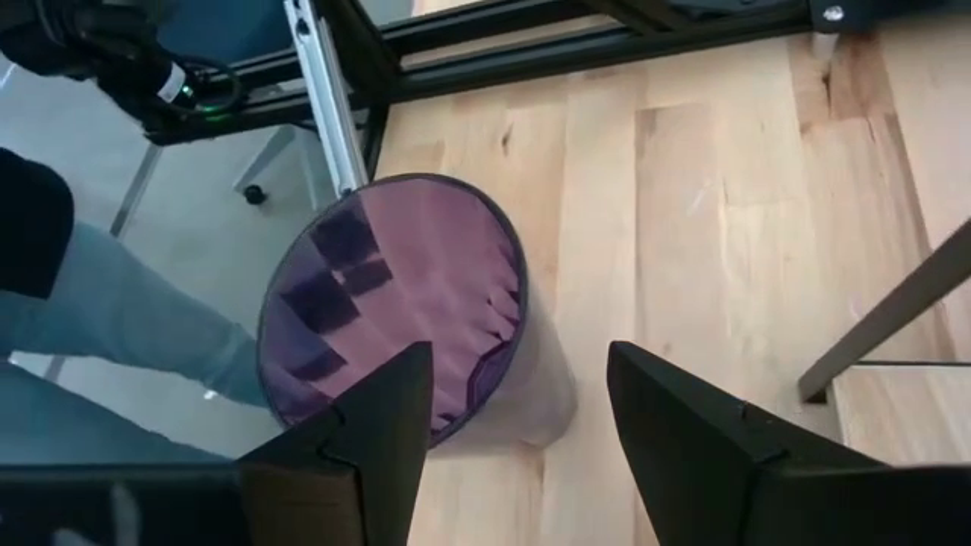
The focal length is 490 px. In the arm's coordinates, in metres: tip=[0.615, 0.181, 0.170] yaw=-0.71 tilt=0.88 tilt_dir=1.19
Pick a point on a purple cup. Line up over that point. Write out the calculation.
Purple cup: at (393, 304)
Going straight down, the gripper lands at: (621, 446)
Error right in the image ≈ -0.057 m
Error up in the image ≈ 0.035 m
Image right, in the arm's axes = (cos(yaw), sin(yaw)) = (cos(-0.71), sin(-0.71)) = (0.758, -0.652)
Image up, in the arm's axes = (-sin(yaw), cos(yaw)) = (0.652, 0.758)
Move = error right · image right + error up · image up = -0.057 · (0.758, -0.652) + 0.035 · (0.652, 0.758) = (-0.020, 0.064) m
New position = tip + move = (0.615, 0.181) + (-0.020, 0.064) = (0.595, 0.245) m
Distance to move = √((-0.020)² + 0.064²) = 0.067 m
Lined up already (within 0.02 m)? 0.067 ≥ 0.02, so no
